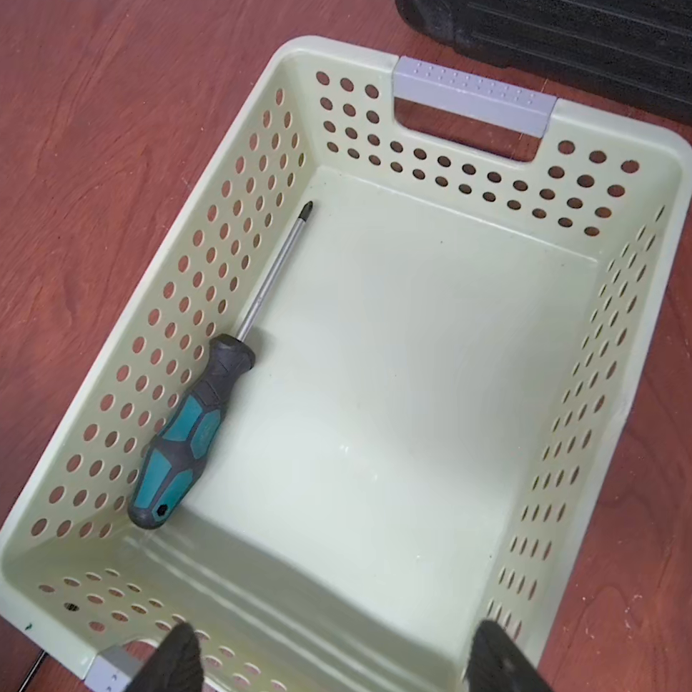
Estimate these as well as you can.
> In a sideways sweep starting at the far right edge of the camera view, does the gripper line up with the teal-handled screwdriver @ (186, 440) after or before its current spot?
after
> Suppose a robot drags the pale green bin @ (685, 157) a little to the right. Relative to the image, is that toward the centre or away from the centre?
away from the centre
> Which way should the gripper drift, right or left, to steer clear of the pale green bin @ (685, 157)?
left
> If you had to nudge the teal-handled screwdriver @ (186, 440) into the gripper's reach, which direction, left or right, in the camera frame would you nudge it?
right
